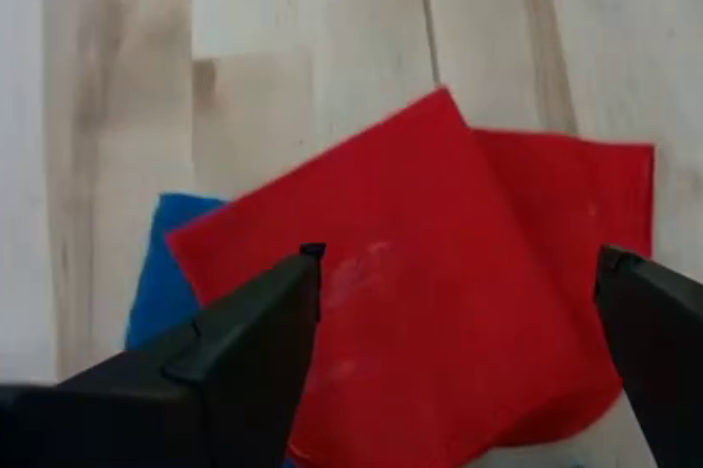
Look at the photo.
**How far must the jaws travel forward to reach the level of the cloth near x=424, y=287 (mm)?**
34

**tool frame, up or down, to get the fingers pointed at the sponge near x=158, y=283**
down

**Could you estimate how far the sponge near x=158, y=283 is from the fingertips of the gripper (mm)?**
96

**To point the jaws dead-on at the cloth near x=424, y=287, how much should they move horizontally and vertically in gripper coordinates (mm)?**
left 7; down 25

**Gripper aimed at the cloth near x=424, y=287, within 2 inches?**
yes

